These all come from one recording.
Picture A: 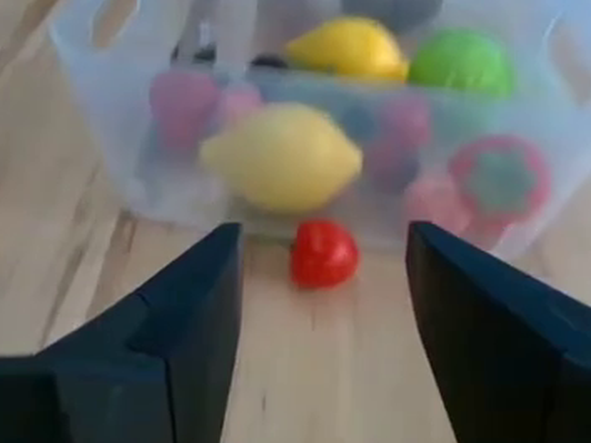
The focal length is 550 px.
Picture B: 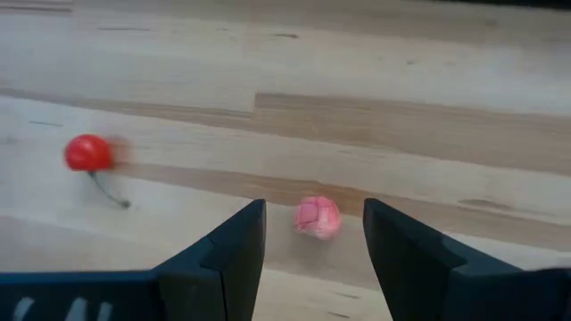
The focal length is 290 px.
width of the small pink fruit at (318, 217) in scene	2.8 cm
